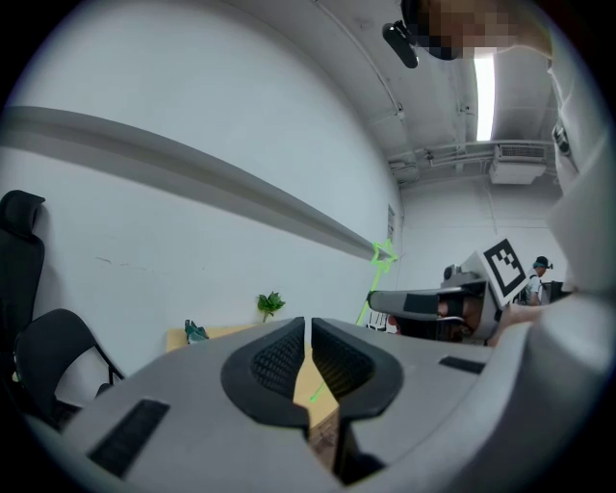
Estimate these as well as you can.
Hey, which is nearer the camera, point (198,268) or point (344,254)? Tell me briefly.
Point (198,268), by the look of it.
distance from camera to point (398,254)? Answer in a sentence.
The depth is 8.4 ft.
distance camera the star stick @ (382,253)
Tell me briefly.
Around 6.7 ft.
